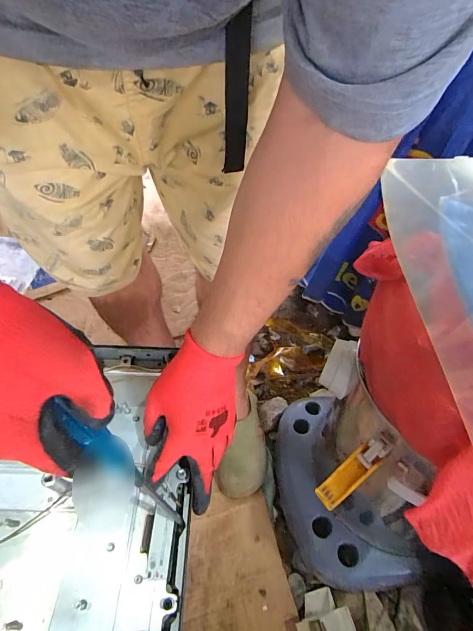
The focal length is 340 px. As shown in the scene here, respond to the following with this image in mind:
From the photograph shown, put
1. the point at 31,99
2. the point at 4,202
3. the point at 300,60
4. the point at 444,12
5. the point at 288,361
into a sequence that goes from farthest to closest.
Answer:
the point at 288,361 > the point at 4,202 > the point at 31,99 > the point at 300,60 > the point at 444,12

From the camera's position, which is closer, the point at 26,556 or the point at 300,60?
the point at 300,60

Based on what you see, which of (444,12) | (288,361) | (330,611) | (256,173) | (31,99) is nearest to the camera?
(444,12)

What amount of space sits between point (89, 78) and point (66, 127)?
0.066 m

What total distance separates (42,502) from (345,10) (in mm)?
488

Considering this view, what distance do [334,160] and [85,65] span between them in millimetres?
257

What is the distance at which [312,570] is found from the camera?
610 millimetres

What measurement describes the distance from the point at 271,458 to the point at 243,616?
0.887 ft

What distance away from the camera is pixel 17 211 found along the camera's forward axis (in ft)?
1.419

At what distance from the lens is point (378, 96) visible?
0.181m

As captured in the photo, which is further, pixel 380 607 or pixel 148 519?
pixel 380 607

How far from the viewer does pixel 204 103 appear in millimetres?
367

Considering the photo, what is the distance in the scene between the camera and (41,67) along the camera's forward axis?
1.056 feet

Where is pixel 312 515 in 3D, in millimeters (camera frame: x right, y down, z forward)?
(138, 361, 622)

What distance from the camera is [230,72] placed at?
1.071ft

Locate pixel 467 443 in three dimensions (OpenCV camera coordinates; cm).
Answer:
(17.9, 9.9, 26.7)

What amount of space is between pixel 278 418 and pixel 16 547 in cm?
54.7

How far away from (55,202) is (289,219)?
29.6 cm

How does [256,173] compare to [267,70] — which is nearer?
[256,173]

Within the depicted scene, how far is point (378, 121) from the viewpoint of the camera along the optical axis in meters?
0.192

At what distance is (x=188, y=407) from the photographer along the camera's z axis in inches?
13.92

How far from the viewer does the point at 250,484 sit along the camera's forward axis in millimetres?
694

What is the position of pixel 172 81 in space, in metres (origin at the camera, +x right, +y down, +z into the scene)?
(-0.062, -0.227, 0.336)
